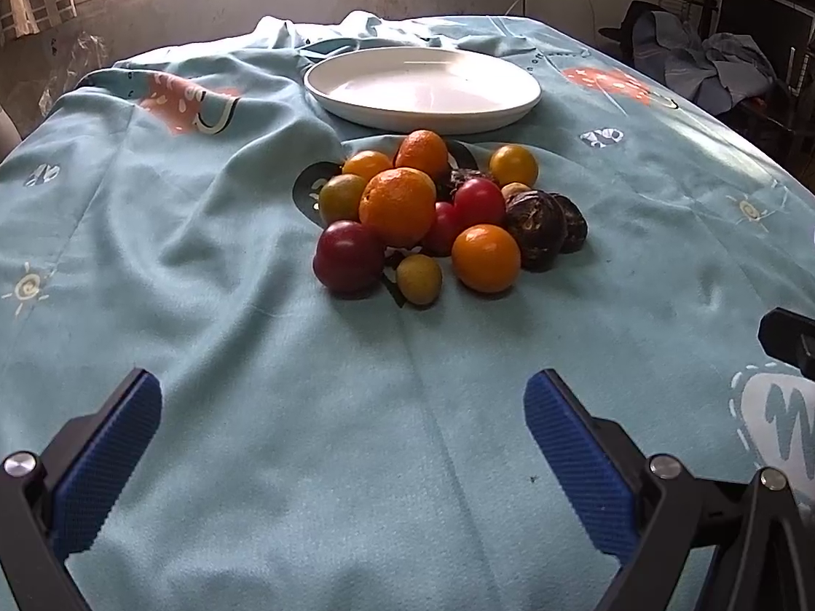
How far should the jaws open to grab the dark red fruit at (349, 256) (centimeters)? 3.7
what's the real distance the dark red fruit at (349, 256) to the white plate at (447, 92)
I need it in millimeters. 330
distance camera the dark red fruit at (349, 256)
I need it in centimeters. 23.7
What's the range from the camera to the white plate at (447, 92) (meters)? 0.487
